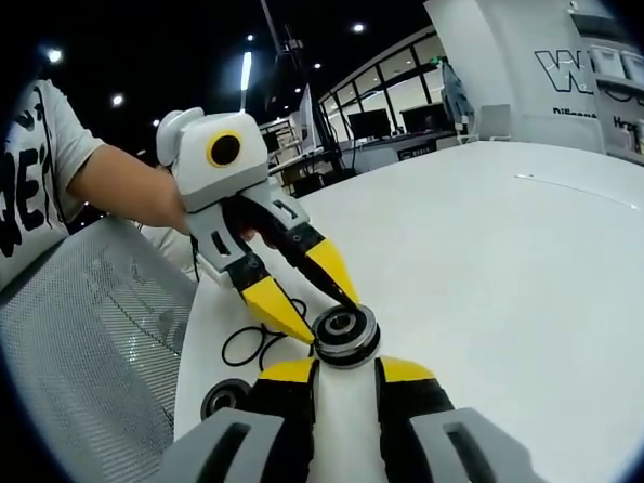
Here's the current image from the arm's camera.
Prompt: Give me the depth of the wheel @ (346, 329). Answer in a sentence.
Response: Measured from the camera, the wheel @ (346, 329) is 4.9 inches away.

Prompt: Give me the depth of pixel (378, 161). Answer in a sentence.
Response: Measured from the camera, pixel (378, 161) is 84.8 inches away.

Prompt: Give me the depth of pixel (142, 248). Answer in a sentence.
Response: Measured from the camera, pixel (142, 248) is 10.3 inches away.

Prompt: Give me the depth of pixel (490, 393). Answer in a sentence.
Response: Measured from the camera, pixel (490, 393) is 2.7 inches away.

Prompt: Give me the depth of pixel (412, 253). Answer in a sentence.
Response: Measured from the camera, pixel (412, 253) is 8.2 inches away.

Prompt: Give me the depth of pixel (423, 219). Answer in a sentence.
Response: Measured from the camera, pixel (423, 219) is 10.6 inches away.

